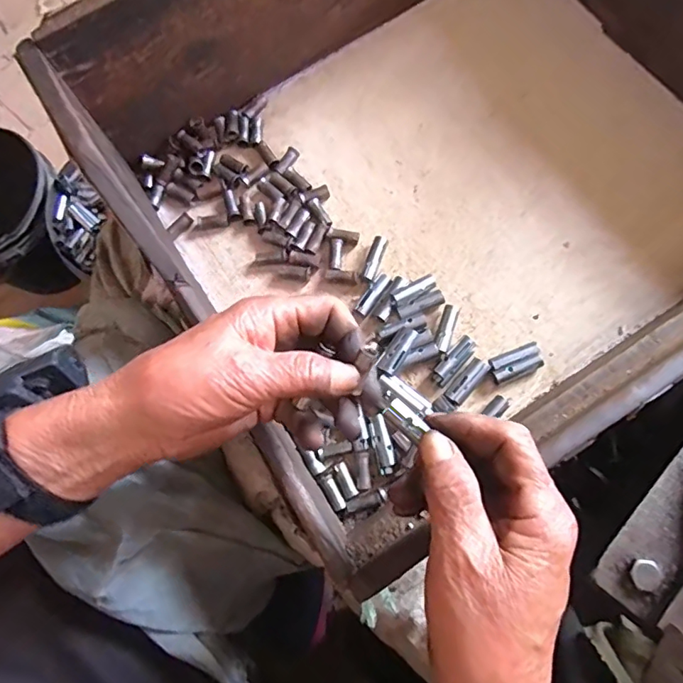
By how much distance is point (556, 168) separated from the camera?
406mm

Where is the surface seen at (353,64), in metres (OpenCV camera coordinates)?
(0.011, -0.251, 0.450)

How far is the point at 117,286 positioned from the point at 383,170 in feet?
0.816

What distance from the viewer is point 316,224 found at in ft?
1.327

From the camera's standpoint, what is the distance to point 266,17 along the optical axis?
0.383 meters

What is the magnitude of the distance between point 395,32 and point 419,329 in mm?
284

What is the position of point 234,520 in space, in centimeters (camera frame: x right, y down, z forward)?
(-8.0, 13.4, 37.3)

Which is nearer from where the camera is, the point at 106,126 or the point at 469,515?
the point at 469,515

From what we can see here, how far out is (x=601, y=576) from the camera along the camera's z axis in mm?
326

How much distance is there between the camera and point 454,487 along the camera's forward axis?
8.50 inches

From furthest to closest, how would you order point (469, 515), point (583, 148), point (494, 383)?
point (583, 148) → point (494, 383) → point (469, 515)

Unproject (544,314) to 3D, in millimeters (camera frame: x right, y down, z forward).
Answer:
(153, -20, 374)

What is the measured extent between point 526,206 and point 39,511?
0.386 meters

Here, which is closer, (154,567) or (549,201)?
(154,567)

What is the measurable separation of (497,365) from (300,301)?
0.561ft

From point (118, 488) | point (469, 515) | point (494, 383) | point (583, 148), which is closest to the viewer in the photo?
point (469, 515)

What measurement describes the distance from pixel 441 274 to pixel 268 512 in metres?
0.229

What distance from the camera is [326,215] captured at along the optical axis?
40.5 centimetres

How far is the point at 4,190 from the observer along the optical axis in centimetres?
79.1

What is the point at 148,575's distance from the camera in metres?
0.333

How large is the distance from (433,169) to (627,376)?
22.0 centimetres

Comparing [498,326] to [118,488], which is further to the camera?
[498,326]

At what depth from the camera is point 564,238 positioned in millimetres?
388
